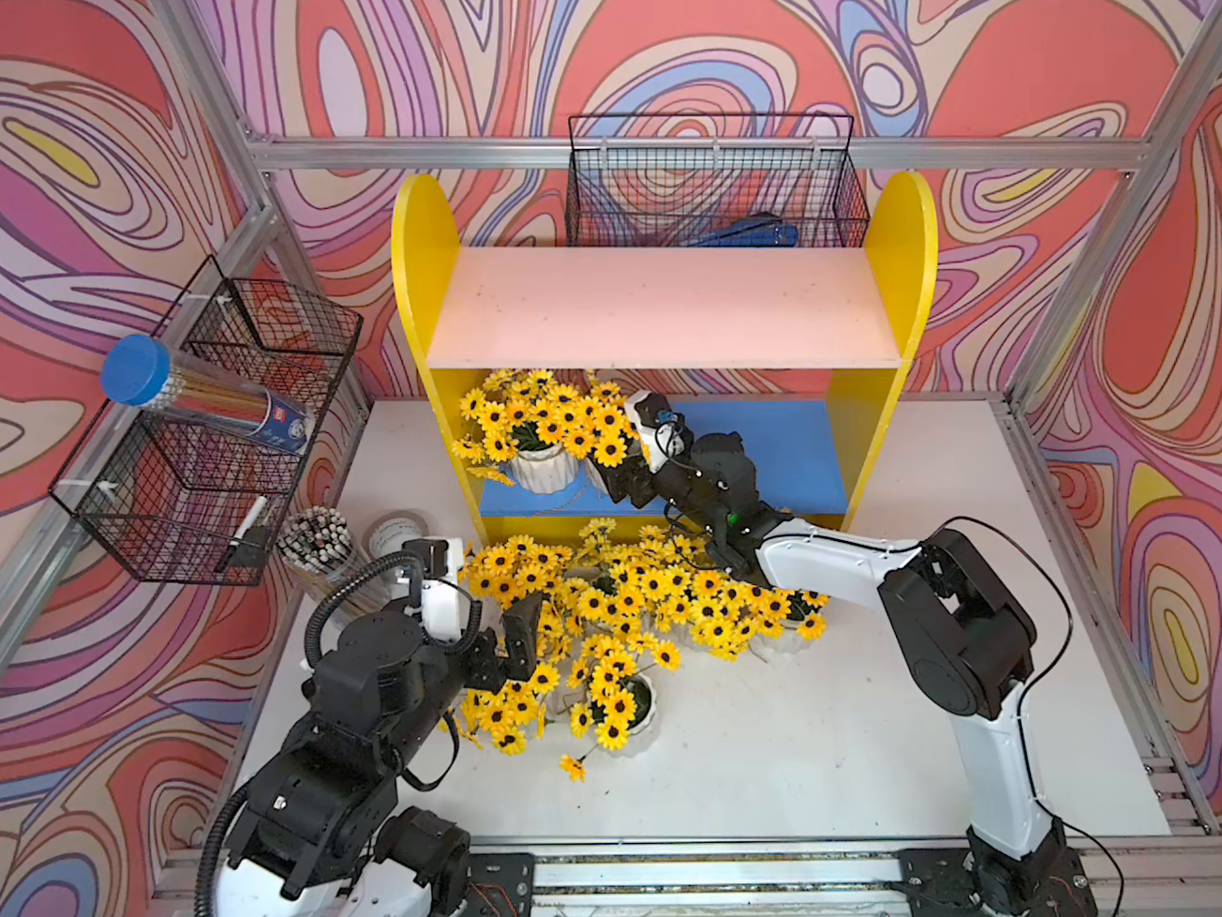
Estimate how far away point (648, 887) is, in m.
0.761
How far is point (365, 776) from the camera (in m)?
0.500
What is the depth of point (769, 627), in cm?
83.4
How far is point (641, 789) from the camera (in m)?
0.822
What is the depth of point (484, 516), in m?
0.912
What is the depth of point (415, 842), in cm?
65.6
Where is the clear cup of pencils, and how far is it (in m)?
(320, 546), 0.816 m
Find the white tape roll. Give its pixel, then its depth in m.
(387, 532), 1.020 m
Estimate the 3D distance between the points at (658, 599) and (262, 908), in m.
0.473
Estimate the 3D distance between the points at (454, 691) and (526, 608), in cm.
9.3
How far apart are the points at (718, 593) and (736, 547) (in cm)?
9.8
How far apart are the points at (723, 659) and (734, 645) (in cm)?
3.2
